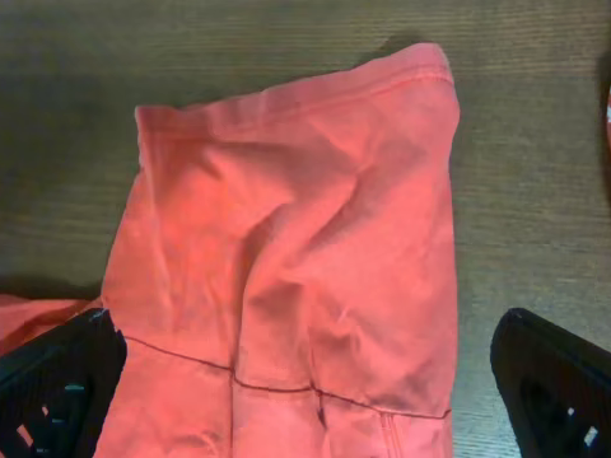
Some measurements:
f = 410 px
how far till the fingertips are even with the red cloth at column 279, row 298
Use m. No need to be exact.
=> Roughly 0.11 meters.
Is the gripper to the left of the red cloth at column 279, row 298 in the image? Answer yes or no.
=> No.
